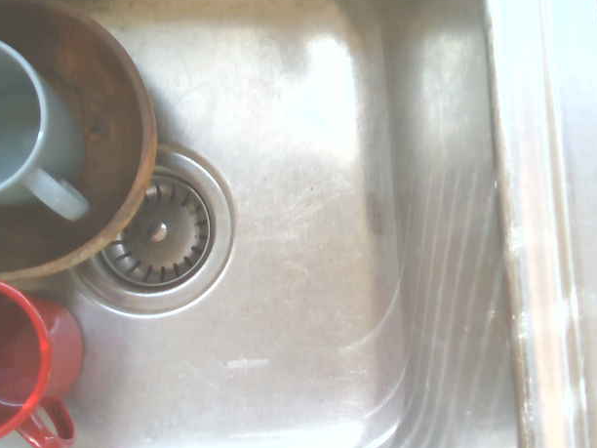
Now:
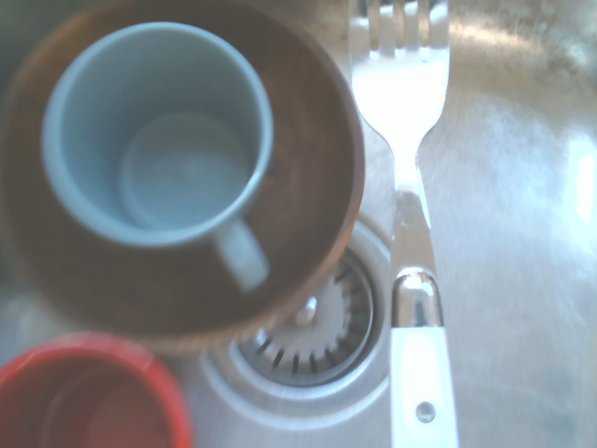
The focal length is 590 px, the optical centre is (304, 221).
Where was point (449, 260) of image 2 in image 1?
[243, 151]
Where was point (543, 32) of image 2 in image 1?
out of view
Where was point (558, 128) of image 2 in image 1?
[307, 32]
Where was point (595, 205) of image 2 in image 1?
[344, 86]
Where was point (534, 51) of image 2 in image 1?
out of view
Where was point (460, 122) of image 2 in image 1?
[233, 43]
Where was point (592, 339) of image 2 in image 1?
[357, 185]
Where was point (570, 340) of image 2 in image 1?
[341, 190]
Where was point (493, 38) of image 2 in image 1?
out of view
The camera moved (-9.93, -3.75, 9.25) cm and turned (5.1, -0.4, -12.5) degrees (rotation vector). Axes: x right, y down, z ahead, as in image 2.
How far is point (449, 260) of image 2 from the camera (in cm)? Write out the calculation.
Match in image 1: (243, 151)
Lens distortion: small
With the camera's turn undone = (243, 151) rotated by (-5.1, 0.4, 12.5) degrees = (258, 192)
Shift in x = 258 - 449 = -191 px
Pixels from centre = 258 - 304 = -46 px
Depth = (focal length · move right - pixels from centre · move ahead) / shift = (590 · (-9.93) - (-46) · 9.25) / (-191) = (-5858.7 - (-425.5)) / (-191) = -5433.2 / (-191) = 28.4 cm
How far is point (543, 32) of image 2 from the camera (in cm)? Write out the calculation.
Match in image 1: out of view, so can't triangulate
Depth by eye ≈ 30.5 cm
